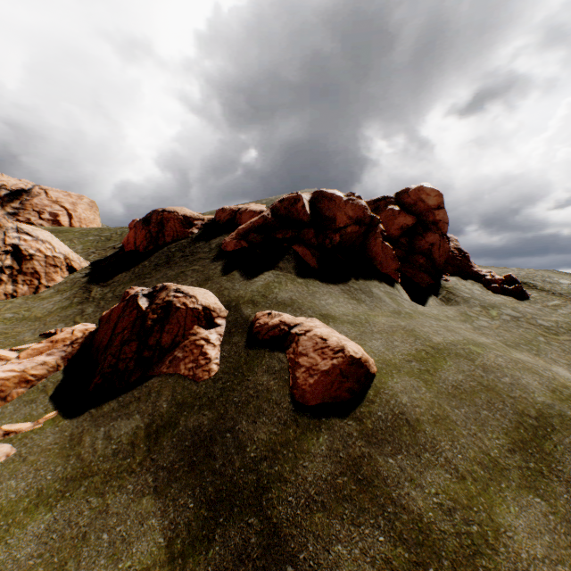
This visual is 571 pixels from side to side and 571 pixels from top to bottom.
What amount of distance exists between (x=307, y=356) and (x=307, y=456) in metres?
2.97

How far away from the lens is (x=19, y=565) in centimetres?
598

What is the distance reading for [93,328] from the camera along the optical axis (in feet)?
46.8

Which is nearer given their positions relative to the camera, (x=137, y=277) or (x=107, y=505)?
(x=107, y=505)

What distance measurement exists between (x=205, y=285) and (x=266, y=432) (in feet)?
29.0

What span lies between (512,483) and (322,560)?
16.8 feet

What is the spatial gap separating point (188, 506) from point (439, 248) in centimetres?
2562

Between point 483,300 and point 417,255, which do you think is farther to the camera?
point 417,255

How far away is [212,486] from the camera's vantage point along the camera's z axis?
6922 mm

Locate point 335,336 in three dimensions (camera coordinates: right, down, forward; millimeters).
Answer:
(1692, 1753, 9758)

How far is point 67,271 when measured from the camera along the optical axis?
21.4 m

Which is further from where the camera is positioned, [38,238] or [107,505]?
[38,238]

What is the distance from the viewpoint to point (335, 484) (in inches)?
256

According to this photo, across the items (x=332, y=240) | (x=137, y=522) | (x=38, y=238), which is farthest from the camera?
(x=38, y=238)

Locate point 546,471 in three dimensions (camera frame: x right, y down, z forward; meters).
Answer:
(6.80, 4.85, 7.44)

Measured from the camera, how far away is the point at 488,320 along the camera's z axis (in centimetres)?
1773

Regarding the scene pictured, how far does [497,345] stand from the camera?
13.8 meters

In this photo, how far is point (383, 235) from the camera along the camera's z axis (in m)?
18.8

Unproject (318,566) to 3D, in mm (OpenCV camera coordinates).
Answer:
(631, 5307, 5383)

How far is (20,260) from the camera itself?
61.8 feet

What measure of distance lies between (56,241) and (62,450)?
62.9ft

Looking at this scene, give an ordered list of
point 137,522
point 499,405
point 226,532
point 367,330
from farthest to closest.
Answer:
1. point 367,330
2. point 499,405
3. point 137,522
4. point 226,532

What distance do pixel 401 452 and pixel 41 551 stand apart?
8.40 m
